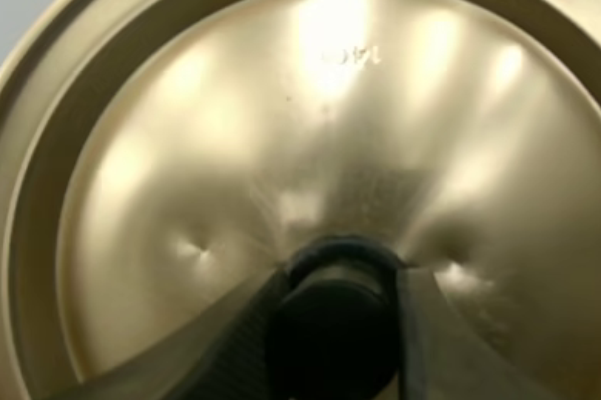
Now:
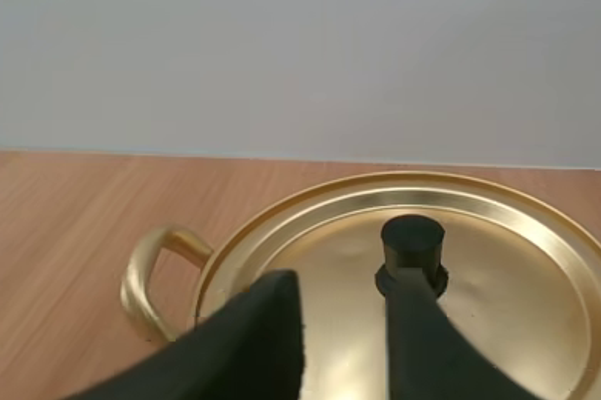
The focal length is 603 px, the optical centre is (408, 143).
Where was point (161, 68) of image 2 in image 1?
out of view
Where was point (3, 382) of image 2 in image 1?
out of view
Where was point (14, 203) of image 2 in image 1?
out of view
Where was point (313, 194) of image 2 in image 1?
out of view
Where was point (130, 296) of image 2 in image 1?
out of view
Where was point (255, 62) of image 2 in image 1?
out of view
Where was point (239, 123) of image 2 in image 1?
out of view
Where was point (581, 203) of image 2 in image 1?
out of view
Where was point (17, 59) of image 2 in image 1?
out of view
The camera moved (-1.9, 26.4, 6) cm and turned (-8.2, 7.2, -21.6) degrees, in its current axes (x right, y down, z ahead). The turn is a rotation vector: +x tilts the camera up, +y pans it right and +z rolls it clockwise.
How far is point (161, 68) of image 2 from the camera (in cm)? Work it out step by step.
In image 1: out of view, so can't triangulate
Depth by eye ≈ 41.6 cm
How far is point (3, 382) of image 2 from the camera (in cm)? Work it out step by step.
In image 1: out of view, so can't triangulate
Depth by eye ≈ 27.4 cm
